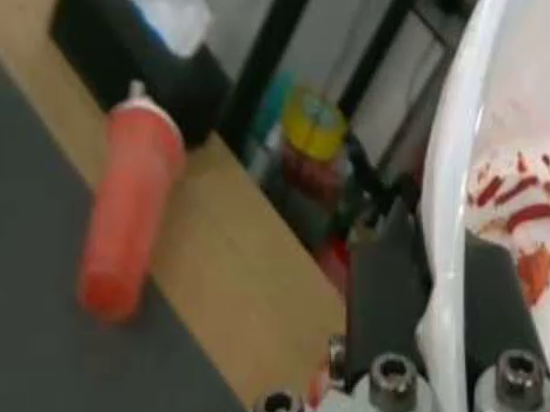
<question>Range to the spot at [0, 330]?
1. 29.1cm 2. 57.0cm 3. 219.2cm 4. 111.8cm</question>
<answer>2</answer>
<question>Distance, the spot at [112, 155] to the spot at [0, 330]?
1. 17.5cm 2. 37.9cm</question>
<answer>1</answer>
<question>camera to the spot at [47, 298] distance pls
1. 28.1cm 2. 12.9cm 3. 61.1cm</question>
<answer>3</answer>
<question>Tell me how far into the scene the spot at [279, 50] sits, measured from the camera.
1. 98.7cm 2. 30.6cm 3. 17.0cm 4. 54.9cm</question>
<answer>1</answer>
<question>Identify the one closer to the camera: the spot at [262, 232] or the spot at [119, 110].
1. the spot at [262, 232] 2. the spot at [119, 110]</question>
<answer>2</answer>
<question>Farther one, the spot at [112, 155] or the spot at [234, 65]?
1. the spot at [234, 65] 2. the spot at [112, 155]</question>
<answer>1</answer>
